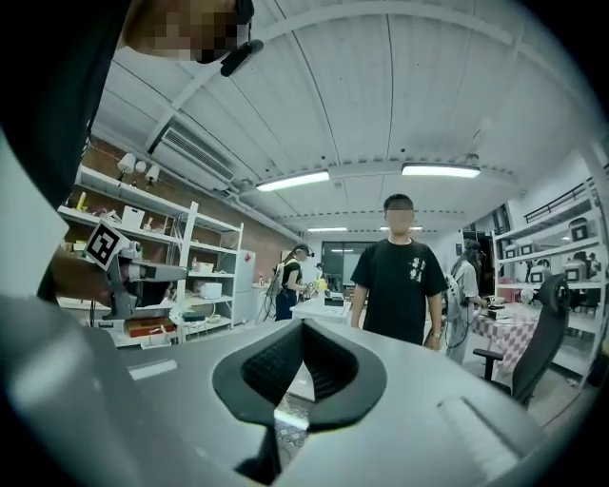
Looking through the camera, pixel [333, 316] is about 1.3 m away.
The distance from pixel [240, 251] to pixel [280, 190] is 1.5 m.
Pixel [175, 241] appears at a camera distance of 1.5 m.
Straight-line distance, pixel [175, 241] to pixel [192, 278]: 0.9 m.
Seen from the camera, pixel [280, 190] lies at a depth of 3.0 m.
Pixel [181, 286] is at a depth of 1.5 m.
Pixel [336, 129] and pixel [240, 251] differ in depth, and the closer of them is pixel [336, 129].
